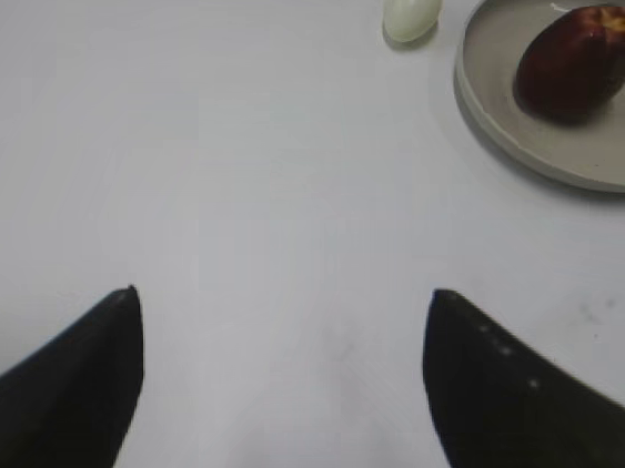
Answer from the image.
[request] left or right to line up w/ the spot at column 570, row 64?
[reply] From what I can see, right.
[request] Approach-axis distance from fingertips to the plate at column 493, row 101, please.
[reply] 12.9 in ahead.
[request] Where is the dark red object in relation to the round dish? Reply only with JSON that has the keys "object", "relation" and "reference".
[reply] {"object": "dark red object", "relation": "in", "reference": "round dish"}
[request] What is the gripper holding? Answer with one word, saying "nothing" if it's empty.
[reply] Nothing
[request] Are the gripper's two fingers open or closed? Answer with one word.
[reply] Open
